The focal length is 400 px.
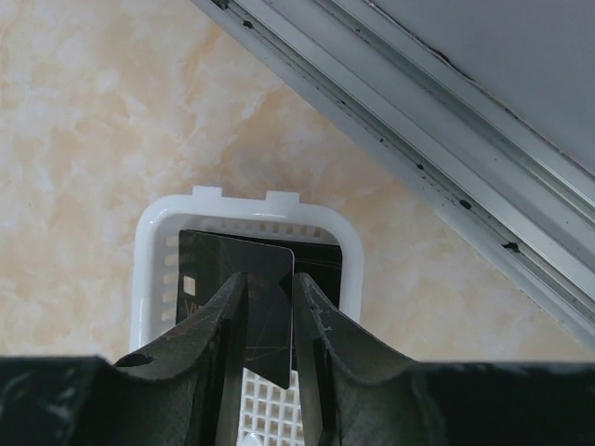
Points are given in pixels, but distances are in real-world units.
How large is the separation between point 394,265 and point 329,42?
13.9 cm

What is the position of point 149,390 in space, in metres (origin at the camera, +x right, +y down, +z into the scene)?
(-0.016, 0.018, 0.041)

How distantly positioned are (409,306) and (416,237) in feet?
0.11

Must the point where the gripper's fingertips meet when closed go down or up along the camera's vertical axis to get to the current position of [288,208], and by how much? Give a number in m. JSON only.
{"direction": "up", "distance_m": 0.028}

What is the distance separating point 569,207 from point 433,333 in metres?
0.10

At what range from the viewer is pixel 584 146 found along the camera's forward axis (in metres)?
0.22

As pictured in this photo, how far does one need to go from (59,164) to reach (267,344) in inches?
6.78

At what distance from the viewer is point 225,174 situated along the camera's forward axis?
0.715 ft

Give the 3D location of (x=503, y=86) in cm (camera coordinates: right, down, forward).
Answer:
(11.3, -7.5, 22.5)

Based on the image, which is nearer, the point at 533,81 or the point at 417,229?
the point at 417,229

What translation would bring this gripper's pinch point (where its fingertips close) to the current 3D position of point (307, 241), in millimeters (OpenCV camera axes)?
(15, -13, 41)

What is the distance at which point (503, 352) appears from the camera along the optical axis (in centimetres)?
18.8

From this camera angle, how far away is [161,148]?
22.7cm

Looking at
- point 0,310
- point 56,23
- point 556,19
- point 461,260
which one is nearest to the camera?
point 461,260

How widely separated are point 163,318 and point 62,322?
99mm

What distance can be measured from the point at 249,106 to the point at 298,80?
0.03m

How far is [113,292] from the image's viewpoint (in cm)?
24.0

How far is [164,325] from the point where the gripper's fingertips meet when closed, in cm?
8.4

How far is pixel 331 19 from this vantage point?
0.24 meters

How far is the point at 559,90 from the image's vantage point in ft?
0.72

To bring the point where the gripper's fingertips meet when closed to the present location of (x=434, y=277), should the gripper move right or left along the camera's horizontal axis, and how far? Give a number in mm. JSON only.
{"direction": "right", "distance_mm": 75}

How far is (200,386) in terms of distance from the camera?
2.65 inches

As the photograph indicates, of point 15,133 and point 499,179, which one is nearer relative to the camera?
point 499,179

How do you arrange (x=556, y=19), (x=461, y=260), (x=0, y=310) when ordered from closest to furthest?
(x=461, y=260) < (x=556, y=19) < (x=0, y=310)

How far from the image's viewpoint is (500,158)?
22.7 centimetres

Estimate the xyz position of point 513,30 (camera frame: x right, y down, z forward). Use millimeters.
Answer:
(117, -105, 222)

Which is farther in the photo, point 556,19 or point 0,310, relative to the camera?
point 0,310
